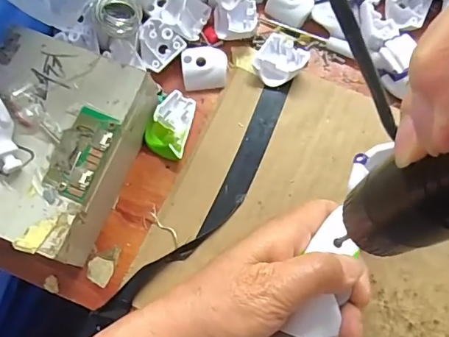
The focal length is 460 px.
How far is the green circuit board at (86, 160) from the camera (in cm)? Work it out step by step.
Edges: (99, 111), (59, 194)
Real size ≈ 5.2 cm
Apparent size = √((99 − 59)² + (194 − 111)²) = 92 px
Depth = focal length × real size ÷ apparent size = 460 × 5.2 ÷ 92 = 26.0 cm
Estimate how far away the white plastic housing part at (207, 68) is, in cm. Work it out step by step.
Edges: (181, 67), (227, 67)
Real size ≈ 3.2 cm
Apparent size = 227 − 181 = 46 px
Depth = focal length × real size ÷ apparent size = 460 × 3.2 ÷ 46 = 32.0 cm
